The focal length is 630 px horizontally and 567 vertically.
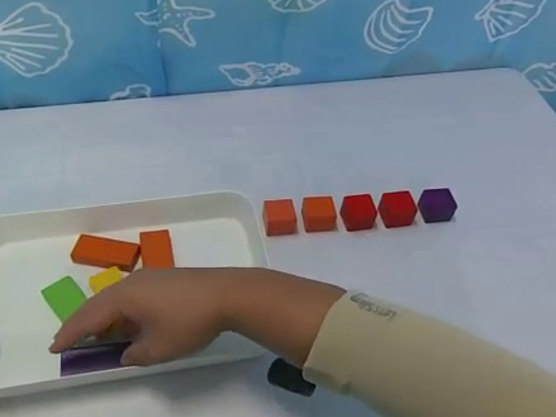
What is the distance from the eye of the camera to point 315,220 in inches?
26.24

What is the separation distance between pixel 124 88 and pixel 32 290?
1.025ft

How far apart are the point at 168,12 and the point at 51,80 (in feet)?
0.561

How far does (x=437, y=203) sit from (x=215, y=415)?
332 millimetres

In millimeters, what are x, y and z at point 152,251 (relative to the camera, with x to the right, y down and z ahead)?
(-124, 46, 624)

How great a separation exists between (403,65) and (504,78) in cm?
15.6

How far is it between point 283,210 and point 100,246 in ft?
0.617

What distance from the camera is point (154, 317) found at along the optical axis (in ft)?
1.524

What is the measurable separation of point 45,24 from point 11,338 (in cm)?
36.3

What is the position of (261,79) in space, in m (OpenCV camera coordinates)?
(-0.022, -0.185, 0.801)

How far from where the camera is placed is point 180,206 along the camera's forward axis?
648mm

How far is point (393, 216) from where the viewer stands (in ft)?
2.225

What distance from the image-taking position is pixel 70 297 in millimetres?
579

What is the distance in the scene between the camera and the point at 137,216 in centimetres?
63.5

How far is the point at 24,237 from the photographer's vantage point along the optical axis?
0.621 metres

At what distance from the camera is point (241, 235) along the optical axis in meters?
0.652

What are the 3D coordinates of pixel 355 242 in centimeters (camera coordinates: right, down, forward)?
(8.0, 3.8, 67.0)

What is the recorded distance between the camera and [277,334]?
461 mm
